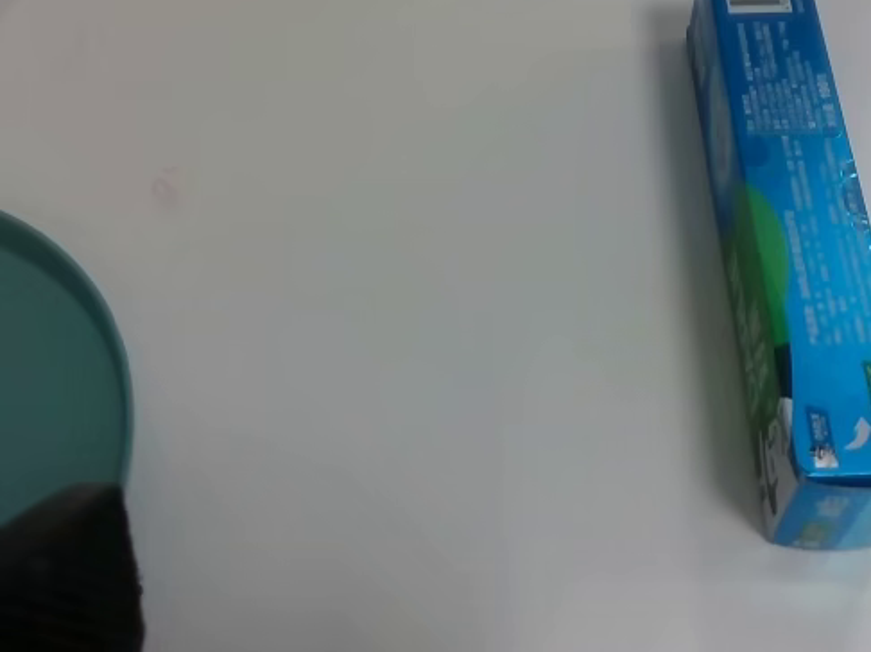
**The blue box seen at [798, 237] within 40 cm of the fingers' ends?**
Yes.

